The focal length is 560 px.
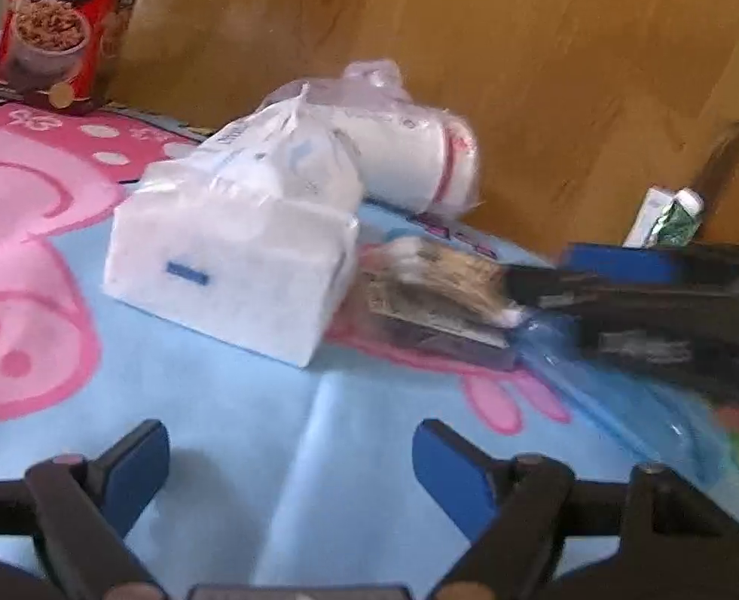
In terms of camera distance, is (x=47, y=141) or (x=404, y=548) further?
(x=47, y=141)

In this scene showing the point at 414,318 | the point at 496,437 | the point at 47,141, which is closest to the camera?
the point at 496,437

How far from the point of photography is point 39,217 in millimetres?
224

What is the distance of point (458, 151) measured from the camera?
41.5 cm

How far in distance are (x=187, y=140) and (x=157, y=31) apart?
17.9 centimetres

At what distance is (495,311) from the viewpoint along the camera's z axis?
264 mm

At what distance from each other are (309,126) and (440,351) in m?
0.118

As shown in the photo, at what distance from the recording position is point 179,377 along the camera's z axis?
7.07 inches

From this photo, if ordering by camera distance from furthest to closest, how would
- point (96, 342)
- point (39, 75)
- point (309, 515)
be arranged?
point (39, 75) > point (96, 342) > point (309, 515)

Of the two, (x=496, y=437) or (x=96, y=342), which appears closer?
(x=96, y=342)

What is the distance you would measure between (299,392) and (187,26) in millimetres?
433

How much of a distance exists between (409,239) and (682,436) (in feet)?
0.583

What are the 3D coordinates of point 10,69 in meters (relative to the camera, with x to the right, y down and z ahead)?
(-0.265, -0.176, 0.331)

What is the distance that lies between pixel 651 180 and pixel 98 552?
574mm

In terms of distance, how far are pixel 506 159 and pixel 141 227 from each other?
1.334 feet

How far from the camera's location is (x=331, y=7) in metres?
0.466

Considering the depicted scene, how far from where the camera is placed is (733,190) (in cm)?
48.5

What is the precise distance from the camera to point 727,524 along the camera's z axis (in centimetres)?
7.2

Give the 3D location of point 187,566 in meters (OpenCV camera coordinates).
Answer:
(-0.044, 0.067, 0.123)

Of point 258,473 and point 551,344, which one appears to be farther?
point 551,344

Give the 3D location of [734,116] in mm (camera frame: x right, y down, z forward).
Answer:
(383, -184, 463)

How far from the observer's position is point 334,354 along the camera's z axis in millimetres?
228

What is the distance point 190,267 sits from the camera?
19.1 centimetres
